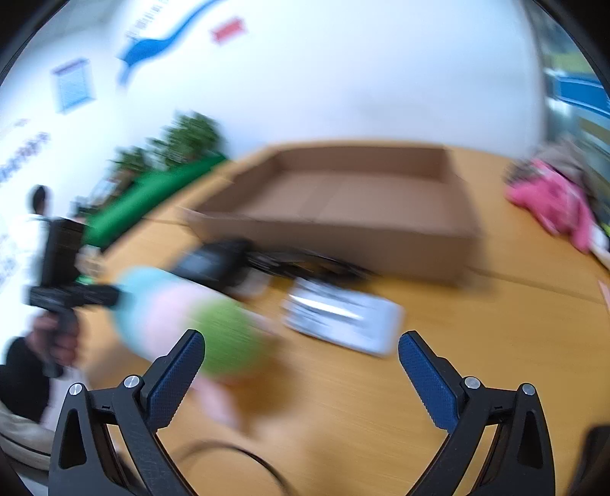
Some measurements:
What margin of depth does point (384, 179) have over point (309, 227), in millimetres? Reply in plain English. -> 225 mm behind.
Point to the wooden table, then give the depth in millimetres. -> (343, 401), 169 mm
